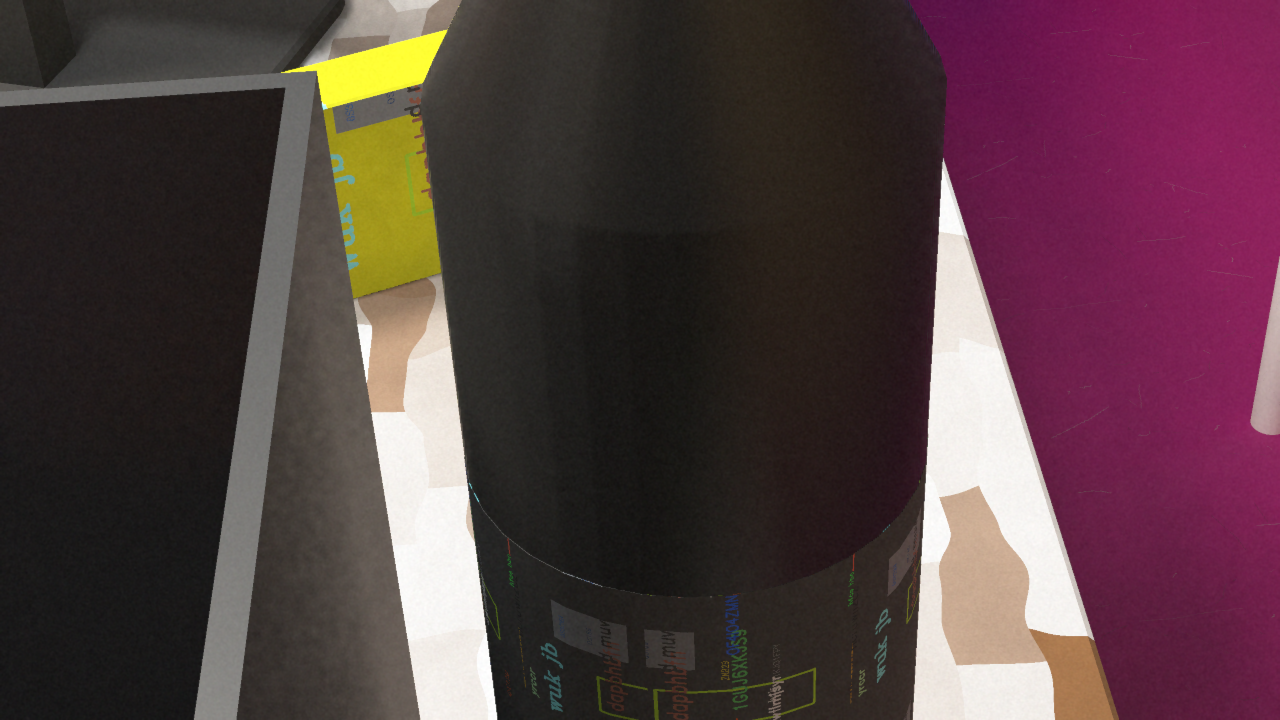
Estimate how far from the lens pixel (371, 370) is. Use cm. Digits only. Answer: 67.1
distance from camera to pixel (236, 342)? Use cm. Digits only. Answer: 41.4
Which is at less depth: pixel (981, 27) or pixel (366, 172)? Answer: pixel (366, 172)
